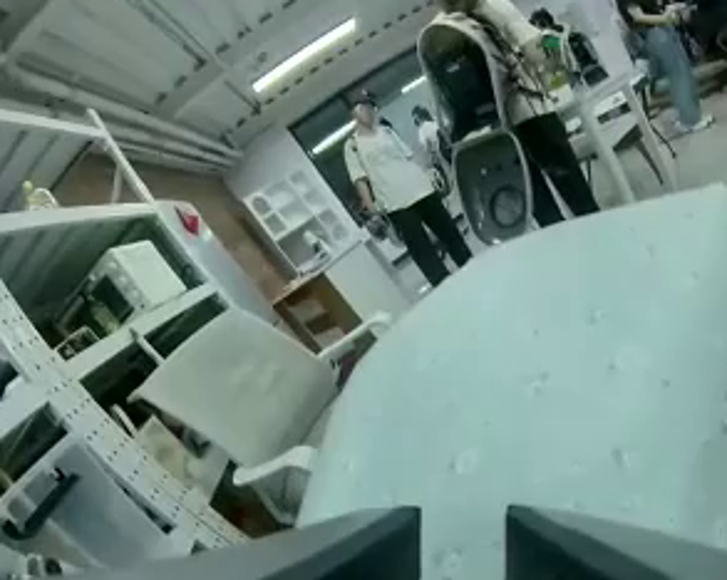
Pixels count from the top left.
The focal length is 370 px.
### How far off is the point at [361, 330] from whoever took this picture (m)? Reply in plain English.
Its depth is about 1.183 metres.

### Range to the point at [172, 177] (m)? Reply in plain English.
3.799 metres, roughly.

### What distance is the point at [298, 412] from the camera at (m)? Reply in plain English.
1.111 metres, roughly.

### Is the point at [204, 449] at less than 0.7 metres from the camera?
No.

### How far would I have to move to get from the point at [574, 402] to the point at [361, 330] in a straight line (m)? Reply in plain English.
About 0.965 metres, straight-line.

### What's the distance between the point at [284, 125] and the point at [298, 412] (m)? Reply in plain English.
It comes to 4.519 metres.

